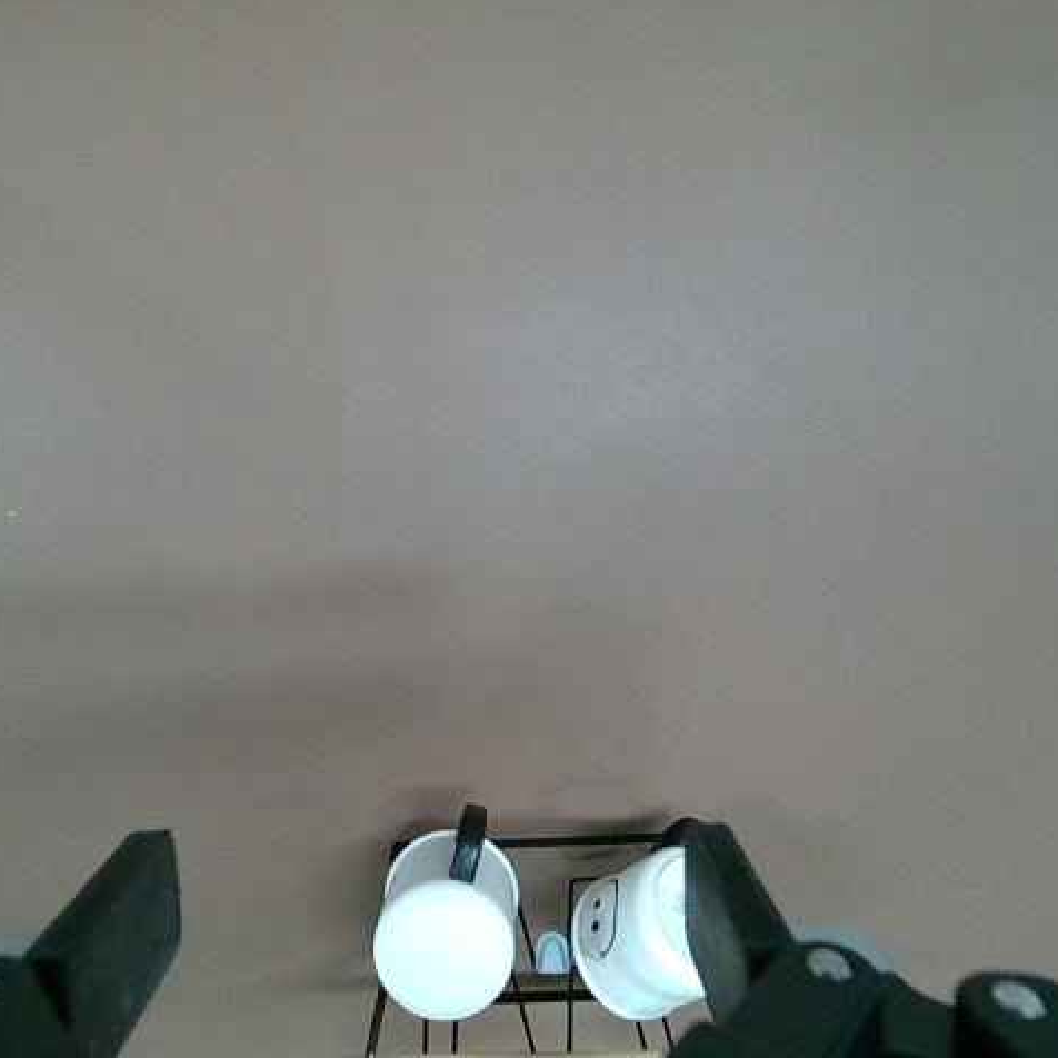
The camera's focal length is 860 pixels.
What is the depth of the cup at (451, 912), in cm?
52.7
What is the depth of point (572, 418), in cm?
61.9
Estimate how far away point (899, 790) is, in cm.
63.7
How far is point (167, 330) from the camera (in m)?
0.615
